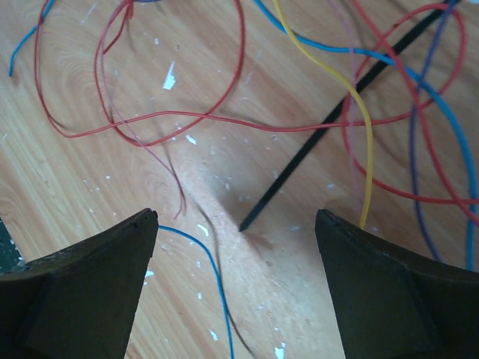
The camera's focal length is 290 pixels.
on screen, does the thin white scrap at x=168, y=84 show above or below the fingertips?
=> The thin white scrap at x=168, y=84 appears above the fingertips in the 2D image.
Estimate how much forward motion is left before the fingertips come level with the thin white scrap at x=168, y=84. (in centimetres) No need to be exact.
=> Looks like 9 cm.
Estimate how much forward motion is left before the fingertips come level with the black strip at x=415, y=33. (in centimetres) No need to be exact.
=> Looks like 5 cm.
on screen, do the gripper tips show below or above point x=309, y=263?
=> The gripper tips appear above point x=309, y=263 in the frame.
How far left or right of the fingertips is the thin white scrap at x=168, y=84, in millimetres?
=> Approximately 38 mm left.
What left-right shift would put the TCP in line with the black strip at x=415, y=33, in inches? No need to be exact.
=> From here, 3 in right.
